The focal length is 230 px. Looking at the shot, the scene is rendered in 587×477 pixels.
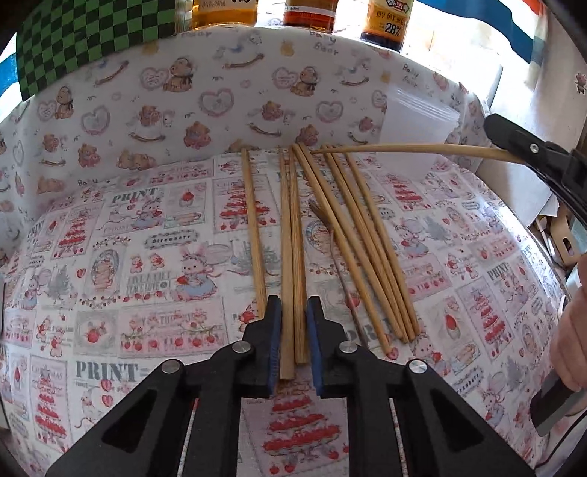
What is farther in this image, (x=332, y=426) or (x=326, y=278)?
(x=326, y=278)

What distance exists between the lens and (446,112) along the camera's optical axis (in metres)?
0.177

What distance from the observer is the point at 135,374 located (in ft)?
0.298

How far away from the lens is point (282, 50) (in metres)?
0.171

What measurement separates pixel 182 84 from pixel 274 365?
0.773 feet

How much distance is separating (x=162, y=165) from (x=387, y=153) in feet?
0.878

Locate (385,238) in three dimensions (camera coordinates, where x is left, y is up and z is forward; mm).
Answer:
(-74, 1, 176)

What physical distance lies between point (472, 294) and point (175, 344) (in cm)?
22.8

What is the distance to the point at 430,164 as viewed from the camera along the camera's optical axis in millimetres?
243

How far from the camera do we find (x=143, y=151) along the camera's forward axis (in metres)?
0.201

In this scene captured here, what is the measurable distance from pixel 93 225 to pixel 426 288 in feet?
0.962

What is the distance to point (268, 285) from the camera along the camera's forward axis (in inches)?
5.64

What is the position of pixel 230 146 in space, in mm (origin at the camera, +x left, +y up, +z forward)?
(71, 105, 240)

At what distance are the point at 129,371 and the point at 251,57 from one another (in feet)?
0.879

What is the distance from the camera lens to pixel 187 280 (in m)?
0.138

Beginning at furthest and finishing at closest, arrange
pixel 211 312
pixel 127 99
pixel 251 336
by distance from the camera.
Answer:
pixel 127 99, pixel 211 312, pixel 251 336

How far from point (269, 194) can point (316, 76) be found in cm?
14.5

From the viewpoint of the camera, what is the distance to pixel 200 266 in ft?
0.478

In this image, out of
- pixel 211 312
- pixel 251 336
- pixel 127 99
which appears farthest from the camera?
pixel 127 99

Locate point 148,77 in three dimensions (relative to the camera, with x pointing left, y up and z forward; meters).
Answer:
(0.134, 0.151, 0.144)

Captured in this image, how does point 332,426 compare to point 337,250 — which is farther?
point 337,250

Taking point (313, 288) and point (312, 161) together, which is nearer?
point (313, 288)

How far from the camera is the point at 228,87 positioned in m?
0.187
